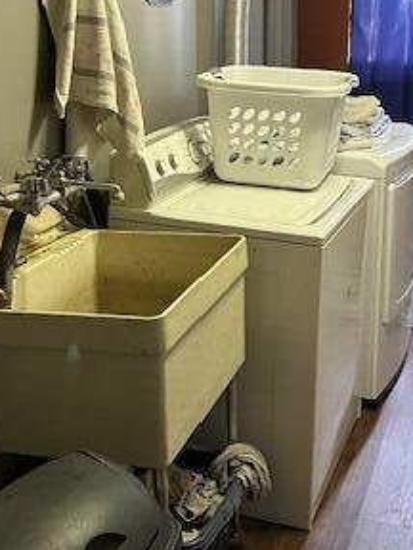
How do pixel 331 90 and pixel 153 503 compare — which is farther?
pixel 331 90

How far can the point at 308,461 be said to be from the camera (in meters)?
2.38

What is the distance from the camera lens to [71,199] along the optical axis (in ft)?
7.54

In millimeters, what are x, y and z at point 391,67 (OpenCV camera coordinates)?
(964, -1082, 4163)

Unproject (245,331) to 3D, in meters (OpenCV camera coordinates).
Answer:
(0.11, 0.15, 2.32)

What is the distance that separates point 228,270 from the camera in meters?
2.01

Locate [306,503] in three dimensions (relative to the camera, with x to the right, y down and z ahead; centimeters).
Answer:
(29, 64, 243)

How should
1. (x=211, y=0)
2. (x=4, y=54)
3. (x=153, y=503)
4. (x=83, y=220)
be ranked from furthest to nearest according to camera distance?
(x=211, y=0), (x=83, y=220), (x=4, y=54), (x=153, y=503)

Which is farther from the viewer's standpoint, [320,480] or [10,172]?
[320,480]

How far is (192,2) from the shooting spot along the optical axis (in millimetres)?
2910

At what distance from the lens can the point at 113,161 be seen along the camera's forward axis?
2.33 metres

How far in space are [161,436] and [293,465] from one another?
0.71m

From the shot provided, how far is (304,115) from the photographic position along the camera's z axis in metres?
2.43

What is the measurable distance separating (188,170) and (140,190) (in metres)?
0.32

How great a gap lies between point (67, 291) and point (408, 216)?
141 centimetres

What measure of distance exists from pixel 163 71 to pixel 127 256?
838mm

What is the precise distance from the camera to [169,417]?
5.94ft

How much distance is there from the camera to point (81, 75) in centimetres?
209

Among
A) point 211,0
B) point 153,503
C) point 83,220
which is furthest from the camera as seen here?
point 211,0

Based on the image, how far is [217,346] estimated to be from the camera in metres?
2.02

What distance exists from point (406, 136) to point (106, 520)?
2.08m

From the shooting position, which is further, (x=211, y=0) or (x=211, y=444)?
(x=211, y=0)

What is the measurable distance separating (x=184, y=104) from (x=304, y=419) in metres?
1.24
